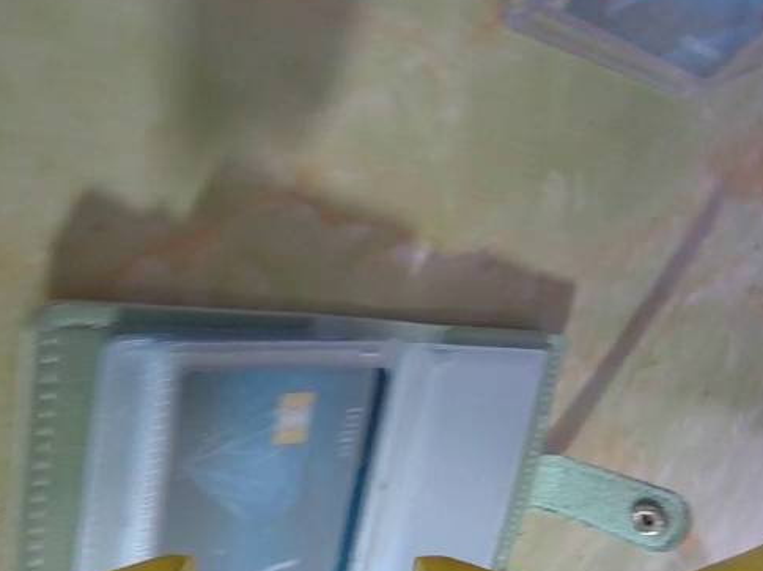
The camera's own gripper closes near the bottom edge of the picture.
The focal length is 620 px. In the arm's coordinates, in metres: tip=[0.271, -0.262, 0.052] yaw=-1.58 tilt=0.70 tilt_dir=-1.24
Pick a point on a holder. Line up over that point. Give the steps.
Holder: pixel (655, 22)
Where the gripper would land: (217, 483)
Error right in the image ≈ 0.133 m
Error up in the image ≈ 0.093 m
Image right, in the arm's axes = (cos(yaw), sin(yaw)) = (cos(-1.58), sin(-1.58)) = (-0.009, -1.000)
Image up, in the arm's axes = (-sin(yaw), cos(yaw)) = (1.000, -0.009)
Move = error right × image right + error up × image up = 0.133 × (-0.009, -1.000) + 0.093 × (1.000, -0.009) = (0.092, -0.134) m
Target = tip + move = (0.271, -0.262) + (0.092, -0.134) = (0.363, -0.396) m
Length of the move = √(0.092² + (-0.134)²) = 0.163 m
Lined up to begin with (within 0.02 m)? 0.163 ≥ 0.02, so no
